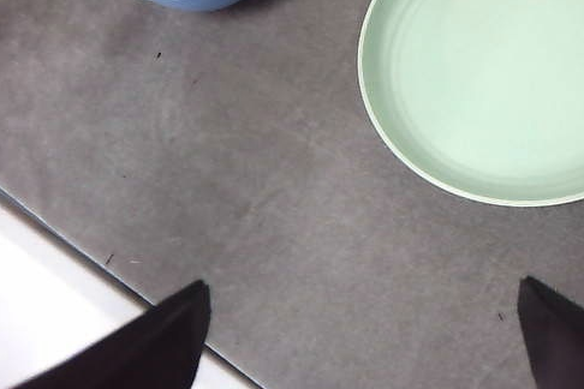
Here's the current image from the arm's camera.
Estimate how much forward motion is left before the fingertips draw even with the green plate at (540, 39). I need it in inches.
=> ~9.6 inches
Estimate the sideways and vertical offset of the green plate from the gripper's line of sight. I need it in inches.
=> right: 4.3 inches; up: 0.9 inches
